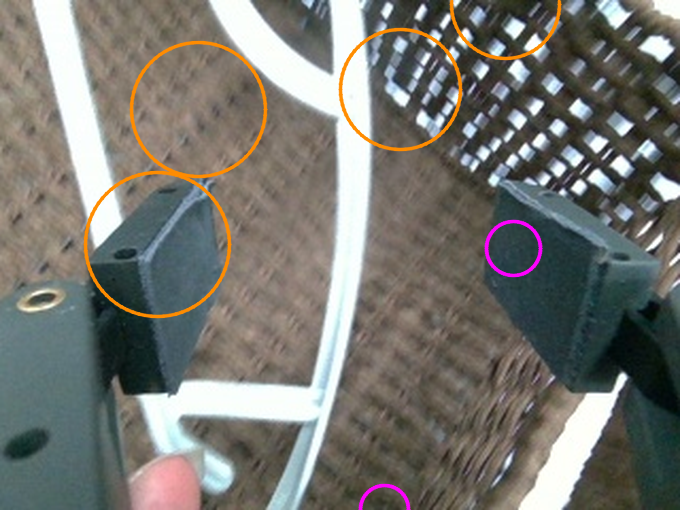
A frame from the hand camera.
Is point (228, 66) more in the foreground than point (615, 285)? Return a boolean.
false

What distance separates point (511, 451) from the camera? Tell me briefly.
The depth is 158mm.

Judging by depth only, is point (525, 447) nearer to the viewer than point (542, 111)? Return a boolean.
true

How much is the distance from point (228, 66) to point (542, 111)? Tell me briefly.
approx 153mm

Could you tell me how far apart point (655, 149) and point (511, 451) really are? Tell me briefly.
About 123mm.

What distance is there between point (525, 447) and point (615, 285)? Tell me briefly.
Close to 96mm.

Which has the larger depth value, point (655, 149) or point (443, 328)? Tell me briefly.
point (443, 328)

